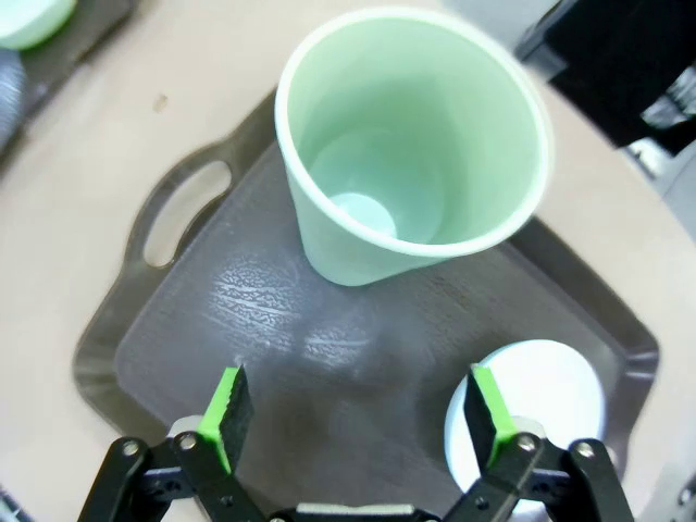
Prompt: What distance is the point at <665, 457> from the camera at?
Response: 11.3 in

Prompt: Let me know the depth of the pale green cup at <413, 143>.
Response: 7.4 in

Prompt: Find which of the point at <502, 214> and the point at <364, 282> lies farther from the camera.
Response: The point at <364, 282>

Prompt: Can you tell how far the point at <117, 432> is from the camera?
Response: 8.2 in

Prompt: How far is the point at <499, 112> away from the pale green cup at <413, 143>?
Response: 2.5 in

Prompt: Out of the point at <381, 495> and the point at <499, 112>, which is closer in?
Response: The point at <499, 112>

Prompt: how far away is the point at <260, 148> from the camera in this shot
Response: 10.4 in

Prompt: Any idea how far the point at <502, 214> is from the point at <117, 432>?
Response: 9.9 in

